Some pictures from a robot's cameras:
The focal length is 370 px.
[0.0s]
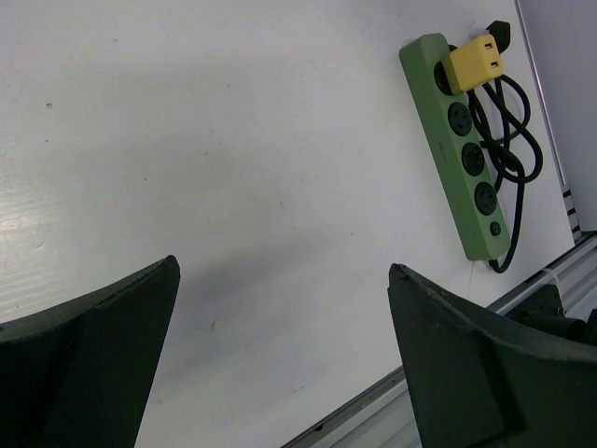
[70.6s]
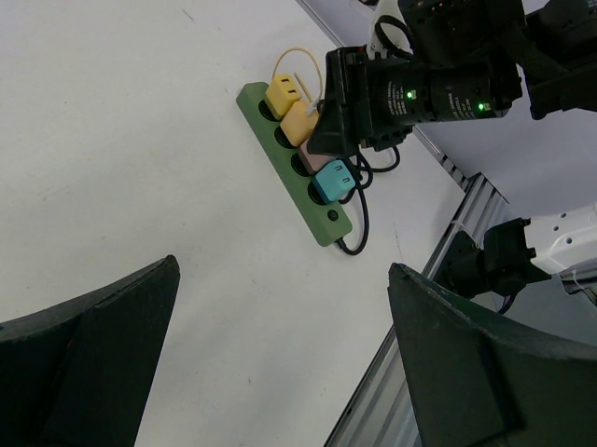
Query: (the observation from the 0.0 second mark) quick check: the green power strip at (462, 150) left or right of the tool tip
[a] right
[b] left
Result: [a]
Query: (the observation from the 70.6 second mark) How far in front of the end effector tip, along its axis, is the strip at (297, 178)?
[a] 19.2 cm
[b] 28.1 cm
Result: [b]
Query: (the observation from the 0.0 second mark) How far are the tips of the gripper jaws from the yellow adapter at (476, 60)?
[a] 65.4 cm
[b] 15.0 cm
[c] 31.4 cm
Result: [c]
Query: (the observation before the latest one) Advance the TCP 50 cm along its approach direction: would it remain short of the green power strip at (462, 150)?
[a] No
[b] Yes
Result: [a]
